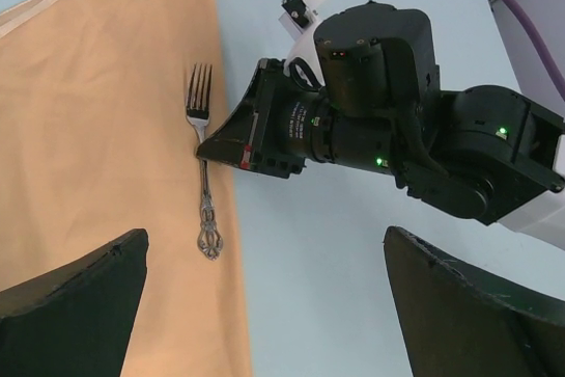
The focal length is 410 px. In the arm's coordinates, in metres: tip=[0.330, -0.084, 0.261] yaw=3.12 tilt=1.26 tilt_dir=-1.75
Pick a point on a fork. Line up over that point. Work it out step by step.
Fork: at (209, 242)
Going straight down, the gripper lands at: (156, 287)
Error right in the picture ≈ 0.041 m
Error up in the picture ≈ 0.039 m
Picture right, in the arm's axes = (cos(yaw), sin(yaw)) = (cos(3.12), sin(3.12)) = (-1.000, 0.022)
Picture up, in the arm's axes = (-sin(yaw), cos(yaw)) = (-0.022, -1.000)
Move = error right × picture right + error up × picture up = 0.041 × (-1.000, 0.022) + 0.039 × (-0.022, -1.000) = (-0.042, -0.038) m
New position = tip + move = (0.330, -0.084) + (-0.042, -0.038) = (0.288, -0.122) m
Length of the move = √((-0.042)² + (-0.038)²) = 0.057 m
Already lined up (within 0.02 m)? 0.057 ≥ 0.02, so no
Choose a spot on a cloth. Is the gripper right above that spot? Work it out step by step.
Cloth: at (64, 138)
Going straight down, the gripper lands at: (156, 287)
Error right in the picture ≈ -0.081 m
Error up in the picture ≈ 0.104 m
Picture right, in the arm's axes = (cos(yaw), sin(yaw)) = (cos(3.12), sin(3.12)) = (-1.000, 0.022)
Picture up, in the arm's axes = (-sin(yaw), cos(yaw)) = (-0.022, -1.000)
Move = error right × picture right + error up × picture up = -0.081 × (-1.000, 0.022) + 0.104 × (-0.022, -1.000) = (0.079, -0.106) m
New position = tip + move = (0.330, -0.084) + (0.079, -0.106) = (0.409, -0.190) m
Length of the move = √(0.079² + (-0.106)²) = 0.132 m
Lined up (within 0.02 m)? 0.132 ≥ 0.02, so no
